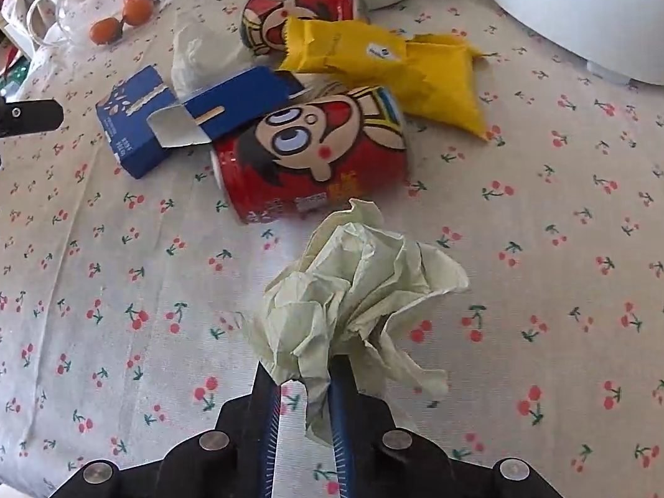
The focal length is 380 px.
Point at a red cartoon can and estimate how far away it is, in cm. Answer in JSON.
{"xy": [312, 155], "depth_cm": 15.7}
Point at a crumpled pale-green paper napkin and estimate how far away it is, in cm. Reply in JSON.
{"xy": [351, 287], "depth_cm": 11.4}
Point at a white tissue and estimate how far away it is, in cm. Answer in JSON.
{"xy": [193, 54], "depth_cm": 21.9}
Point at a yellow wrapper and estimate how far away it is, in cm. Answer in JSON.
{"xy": [384, 66], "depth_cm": 17.8}
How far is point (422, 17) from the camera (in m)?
0.25
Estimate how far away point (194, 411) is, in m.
0.18
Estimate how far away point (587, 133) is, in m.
0.18
